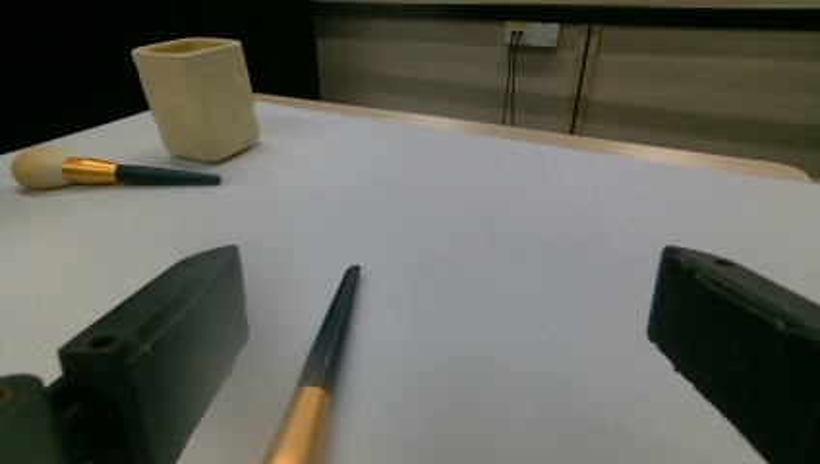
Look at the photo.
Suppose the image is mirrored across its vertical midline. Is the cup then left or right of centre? Right
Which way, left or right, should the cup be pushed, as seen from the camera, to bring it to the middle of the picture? Right
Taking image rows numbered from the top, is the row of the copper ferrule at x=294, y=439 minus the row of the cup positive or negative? Positive
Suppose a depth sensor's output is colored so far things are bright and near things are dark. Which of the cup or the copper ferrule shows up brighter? The cup
